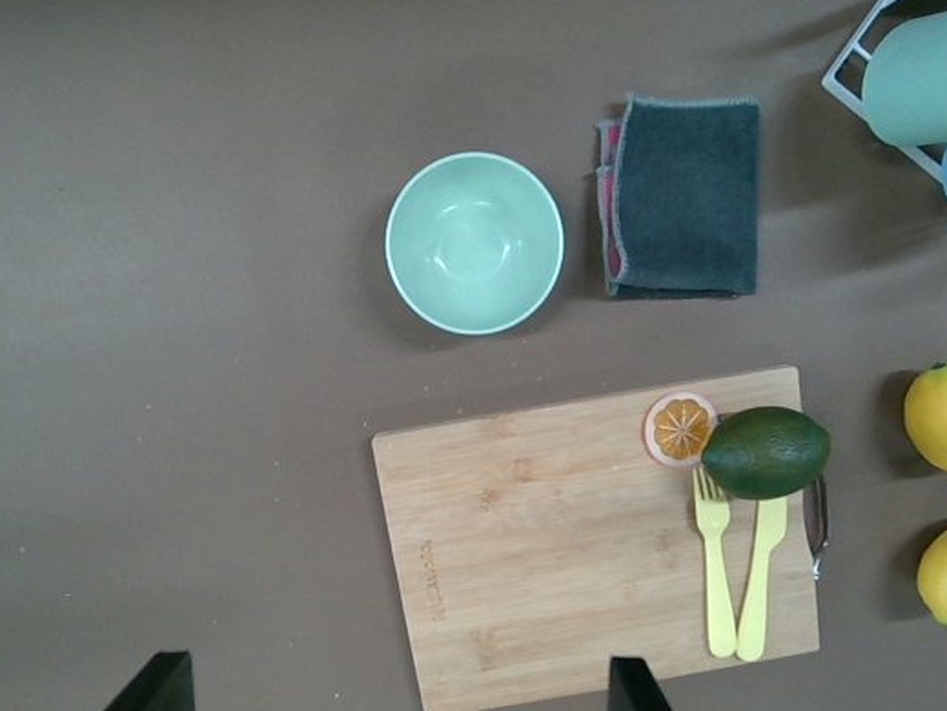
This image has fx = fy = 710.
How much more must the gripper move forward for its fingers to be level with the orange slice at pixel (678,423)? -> about 0.372 metres
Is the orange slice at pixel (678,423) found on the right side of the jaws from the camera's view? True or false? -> true
